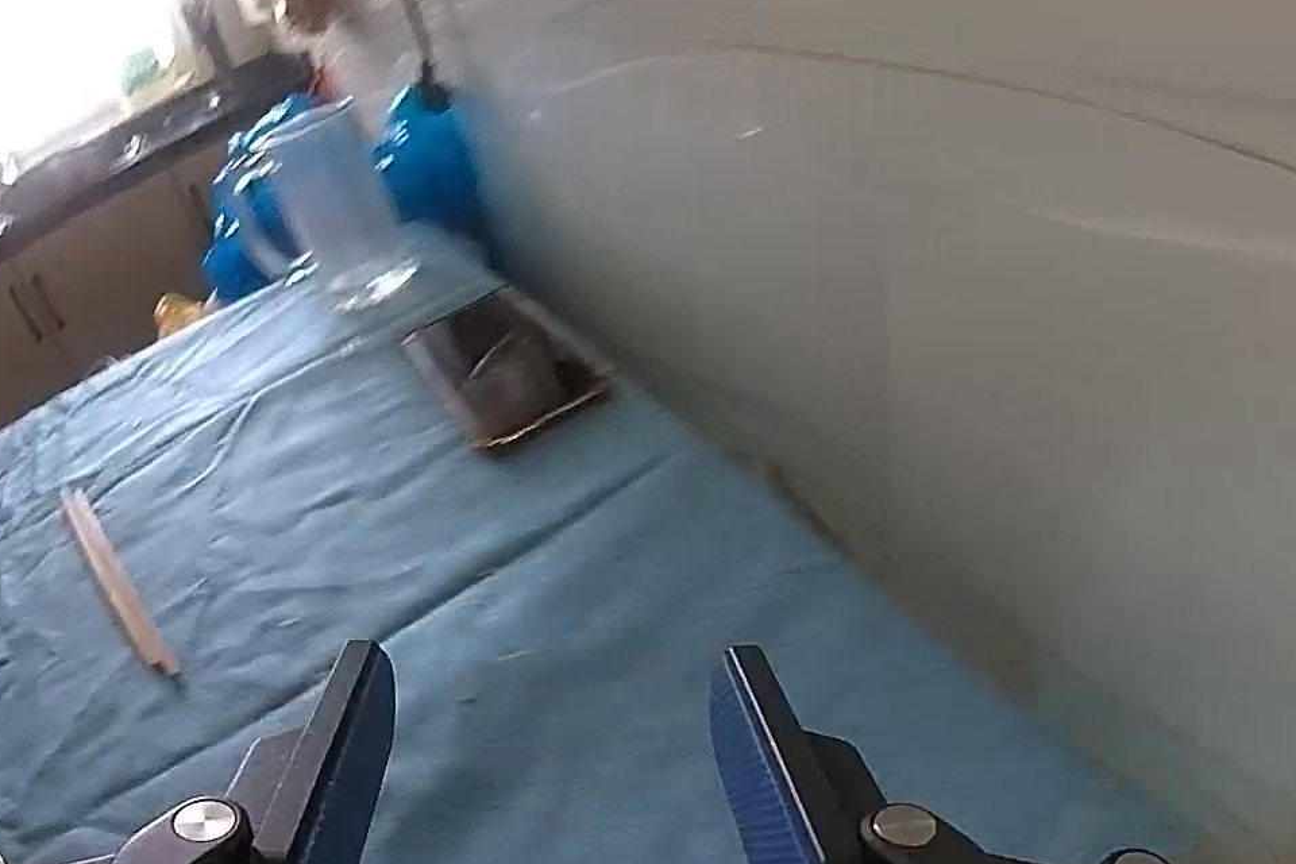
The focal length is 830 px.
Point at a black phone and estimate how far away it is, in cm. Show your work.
Location: (506, 371)
Edge pixels: (442, 400), (564, 333)
Apparent span = √((564 − 442)² + (400 − 333)²) = 139 px
Real span ≈ 8.0 cm
Distance = focal length × real span / apparent span = 830 × 8.0 / 139 = 47.8 cm
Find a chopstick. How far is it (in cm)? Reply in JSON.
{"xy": [78, 512], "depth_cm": 49.5}
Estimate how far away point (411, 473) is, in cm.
43.1
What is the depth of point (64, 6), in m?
1.626
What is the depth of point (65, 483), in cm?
53.9
